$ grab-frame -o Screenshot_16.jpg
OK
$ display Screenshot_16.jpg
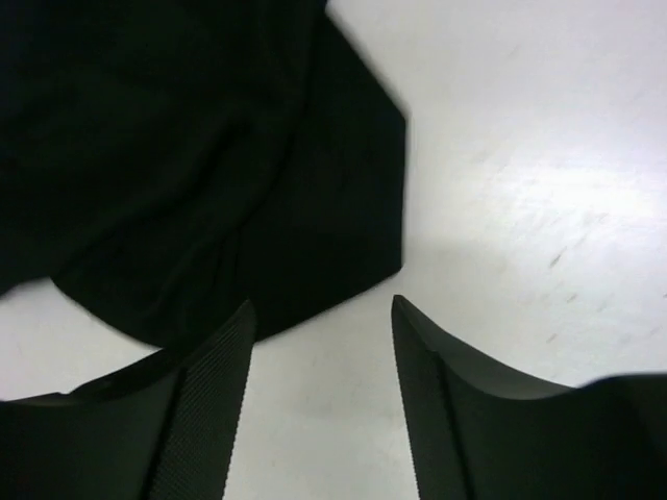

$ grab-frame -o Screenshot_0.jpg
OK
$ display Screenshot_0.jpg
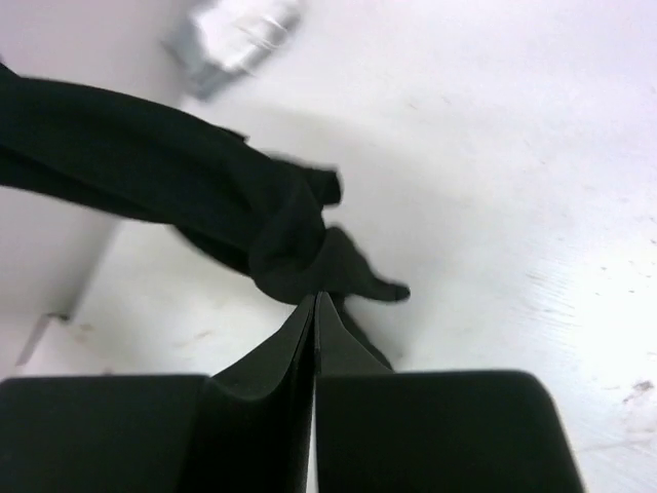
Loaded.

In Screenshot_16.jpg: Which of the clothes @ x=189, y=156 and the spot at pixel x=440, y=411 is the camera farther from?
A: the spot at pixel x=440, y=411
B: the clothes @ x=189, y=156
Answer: B: the clothes @ x=189, y=156
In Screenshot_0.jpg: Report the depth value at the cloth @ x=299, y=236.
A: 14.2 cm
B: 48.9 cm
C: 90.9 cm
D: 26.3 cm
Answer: D: 26.3 cm
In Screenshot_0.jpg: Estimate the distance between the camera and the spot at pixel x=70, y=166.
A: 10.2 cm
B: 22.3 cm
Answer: B: 22.3 cm
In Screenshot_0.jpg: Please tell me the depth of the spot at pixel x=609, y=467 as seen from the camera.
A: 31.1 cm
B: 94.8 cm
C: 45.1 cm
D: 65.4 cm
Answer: A: 31.1 cm
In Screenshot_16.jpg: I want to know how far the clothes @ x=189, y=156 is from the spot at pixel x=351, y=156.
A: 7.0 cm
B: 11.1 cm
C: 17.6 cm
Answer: B: 11.1 cm
